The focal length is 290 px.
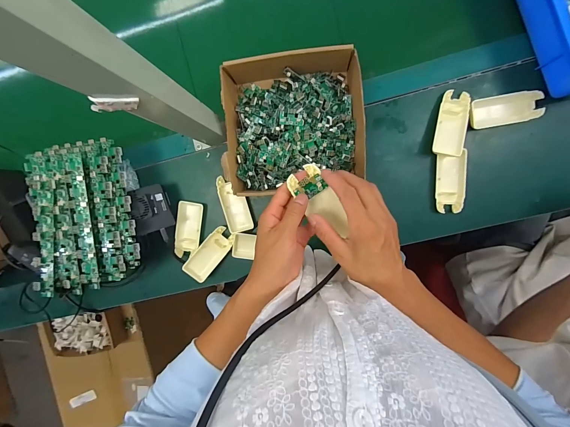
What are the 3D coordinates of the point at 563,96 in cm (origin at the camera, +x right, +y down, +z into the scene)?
(43.4, -18.3, 44.5)

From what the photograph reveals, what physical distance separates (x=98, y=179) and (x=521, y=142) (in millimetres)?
691

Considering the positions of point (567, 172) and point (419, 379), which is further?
point (567, 172)

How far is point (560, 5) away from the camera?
38.4 centimetres

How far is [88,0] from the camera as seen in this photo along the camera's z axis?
567mm

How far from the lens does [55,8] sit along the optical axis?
167 millimetres

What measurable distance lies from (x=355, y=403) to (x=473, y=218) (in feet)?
1.424

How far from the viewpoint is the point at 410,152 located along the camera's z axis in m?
0.491

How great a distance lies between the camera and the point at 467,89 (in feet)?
1.530

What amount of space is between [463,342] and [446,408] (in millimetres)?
166

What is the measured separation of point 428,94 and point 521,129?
0.162 m

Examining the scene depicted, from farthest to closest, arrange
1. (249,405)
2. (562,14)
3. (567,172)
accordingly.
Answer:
(567,172), (562,14), (249,405)

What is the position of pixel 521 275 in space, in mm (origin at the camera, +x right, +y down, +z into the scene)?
(484, 128, 585)

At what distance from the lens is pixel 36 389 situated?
1.560 metres

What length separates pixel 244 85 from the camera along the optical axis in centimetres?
49.3

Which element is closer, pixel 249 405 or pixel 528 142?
pixel 249 405

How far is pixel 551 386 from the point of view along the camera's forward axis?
16.62 inches

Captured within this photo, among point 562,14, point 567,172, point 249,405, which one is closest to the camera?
point 249,405

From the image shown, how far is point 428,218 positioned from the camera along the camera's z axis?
49.7 centimetres

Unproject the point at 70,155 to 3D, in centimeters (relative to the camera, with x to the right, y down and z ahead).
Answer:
(-32.5, -8.8, 43.3)

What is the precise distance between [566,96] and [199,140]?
0.606 meters

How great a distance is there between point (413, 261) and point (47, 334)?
3.657 feet

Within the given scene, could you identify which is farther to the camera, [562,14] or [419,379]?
[562,14]
